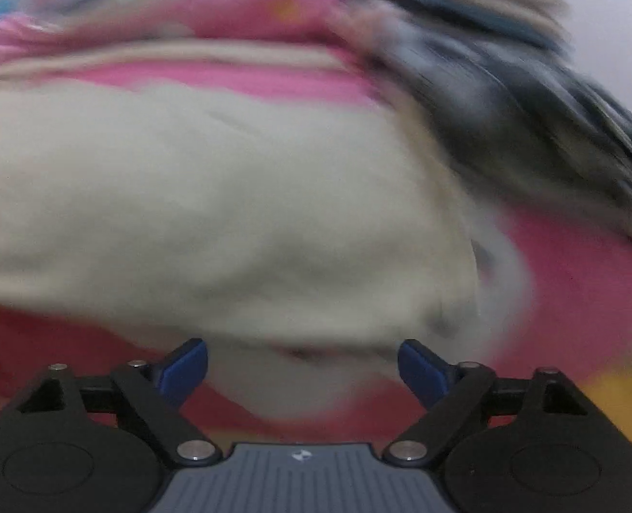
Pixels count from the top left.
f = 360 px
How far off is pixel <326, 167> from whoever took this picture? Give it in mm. 168 millimetres
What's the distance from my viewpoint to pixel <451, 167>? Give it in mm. 179 millimetres
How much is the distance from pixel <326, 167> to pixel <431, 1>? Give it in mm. 286 millimetres
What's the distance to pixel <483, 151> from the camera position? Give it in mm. 169 millimetres
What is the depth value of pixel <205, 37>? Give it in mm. 529 millimetres
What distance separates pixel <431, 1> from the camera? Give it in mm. 296 millimetres
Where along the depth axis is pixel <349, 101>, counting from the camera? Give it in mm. 288 millimetres
